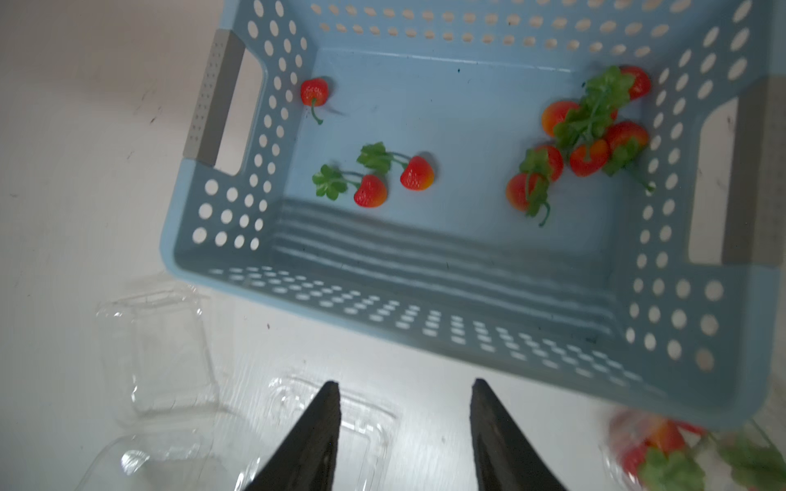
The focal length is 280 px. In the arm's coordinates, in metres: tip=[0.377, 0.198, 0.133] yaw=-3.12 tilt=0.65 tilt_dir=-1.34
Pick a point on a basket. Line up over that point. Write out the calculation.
Basket: at (582, 304)
Where the gripper would land: (420, 341)
Error right in the picture ≈ 0.115 m
Error up in the picture ≈ 0.028 m
Picture right, in the arm's axes = (cos(yaw), sin(yaw)) = (cos(-3.12), sin(-3.12)) = (-1.000, -0.022)
Picture up, in the arm's axes = (-sin(yaw), cos(yaw)) = (0.022, -1.000)
Move = error right × picture right + error up × picture up = 0.115 × (-1.000, -0.022) + 0.028 × (0.022, -1.000) = (-0.114, -0.031) m
Target = tip + move = (0.377, 0.198) + (-0.114, -0.031) = (0.263, 0.167) m
Distance to move = √((-0.114)² + (-0.031)²) = 0.118 m
Already lined up (within 0.02 m)? 0.118 ≥ 0.02, so no
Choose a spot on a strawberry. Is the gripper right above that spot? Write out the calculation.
Strawberry: at (315, 93)
Where the gripper would land: (420, 341)
Error right in the picture ≈ -0.087 m
Error up in the picture ≈ 0.191 m
Picture right, in the arm's axes = (cos(yaw), sin(yaw)) = (cos(-3.12), sin(-3.12)) = (-1.000, -0.022)
Picture up, in the arm's axes = (-sin(yaw), cos(yaw)) = (0.022, -1.000)
Move = error right × picture right + error up × picture up = -0.087 × (-1.000, -0.022) + 0.191 × (0.022, -1.000) = (0.091, -0.189) m
Target = tip + move = (0.377, 0.198) + (0.091, -0.189) = (0.468, 0.009) m
Distance to move = √(0.091² + (-0.189)²) = 0.210 m
Lined up (within 0.02 m)? 0.210 ≥ 0.02, so no
